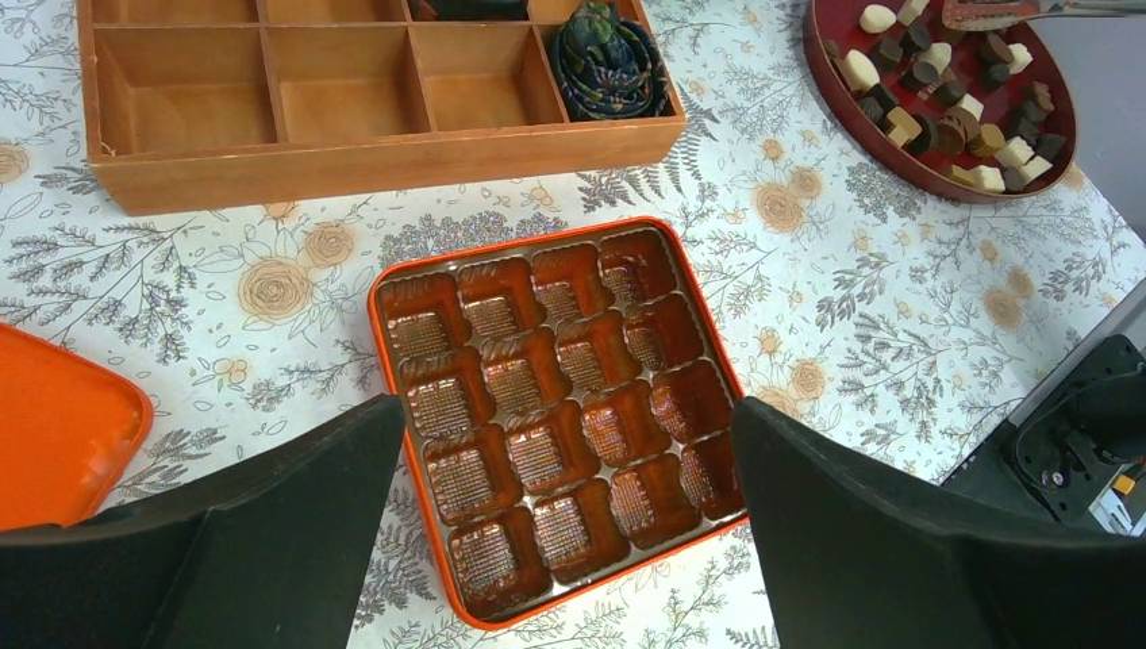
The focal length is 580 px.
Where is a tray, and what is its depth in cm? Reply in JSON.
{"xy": [558, 372], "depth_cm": 34.0}
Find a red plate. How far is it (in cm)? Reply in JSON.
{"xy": [933, 165], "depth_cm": 51.7}
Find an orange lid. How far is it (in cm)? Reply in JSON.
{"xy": [73, 411], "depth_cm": 28.2}
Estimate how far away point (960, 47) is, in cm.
60.0
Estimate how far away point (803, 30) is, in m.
0.54
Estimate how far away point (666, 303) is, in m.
0.35
